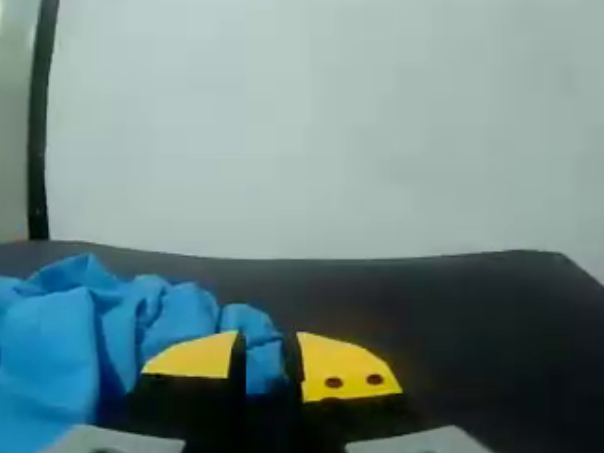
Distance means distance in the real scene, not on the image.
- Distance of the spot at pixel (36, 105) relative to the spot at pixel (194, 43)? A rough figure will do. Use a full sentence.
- The 3D distance between the spot at pixel (194, 43) and the spot at pixel (36, 105) comes to 64cm.
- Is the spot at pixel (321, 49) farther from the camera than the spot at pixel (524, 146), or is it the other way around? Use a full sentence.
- Depth comparison of the spot at pixel (321, 49) and the spot at pixel (524, 146): the farther is the spot at pixel (321, 49).
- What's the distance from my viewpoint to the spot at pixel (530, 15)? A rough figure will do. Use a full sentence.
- The spot at pixel (530, 15) has a depth from the camera of 47cm.
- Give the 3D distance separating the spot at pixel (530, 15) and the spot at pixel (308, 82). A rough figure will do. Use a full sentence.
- A straight line from the spot at pixel (530, 15) to the spot at pixel (308, 82) would be 39cm long.
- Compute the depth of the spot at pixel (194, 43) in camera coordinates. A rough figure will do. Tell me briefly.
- The camera depth at the spot at pixel (194, 43) is 73cm.
